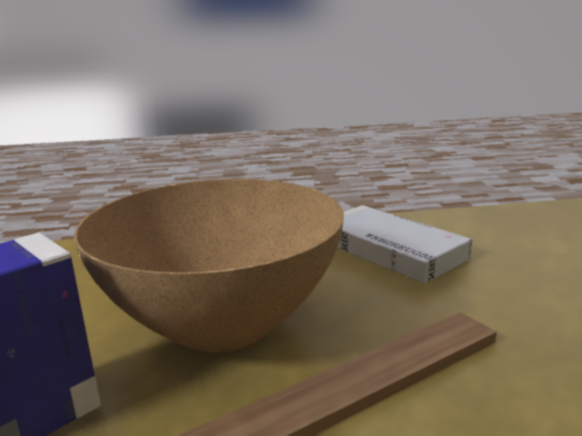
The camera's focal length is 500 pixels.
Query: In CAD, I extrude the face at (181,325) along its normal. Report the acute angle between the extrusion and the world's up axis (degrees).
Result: 58 deg
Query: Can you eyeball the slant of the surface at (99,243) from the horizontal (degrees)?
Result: 72 deg
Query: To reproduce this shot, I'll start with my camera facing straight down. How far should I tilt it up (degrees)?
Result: 70 deg
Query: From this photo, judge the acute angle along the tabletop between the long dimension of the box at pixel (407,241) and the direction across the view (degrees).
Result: 50 deg
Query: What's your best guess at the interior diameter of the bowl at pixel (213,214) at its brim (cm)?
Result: 14.3 centimetres
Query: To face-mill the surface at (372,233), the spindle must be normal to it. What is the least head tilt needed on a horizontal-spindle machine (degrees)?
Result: 90 deg
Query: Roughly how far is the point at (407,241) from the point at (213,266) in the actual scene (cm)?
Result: 14.6 centimetres
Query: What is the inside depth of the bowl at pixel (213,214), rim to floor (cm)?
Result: 6.8 centimetres
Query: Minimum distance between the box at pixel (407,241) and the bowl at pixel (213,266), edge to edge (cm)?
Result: 7.3 centimetres
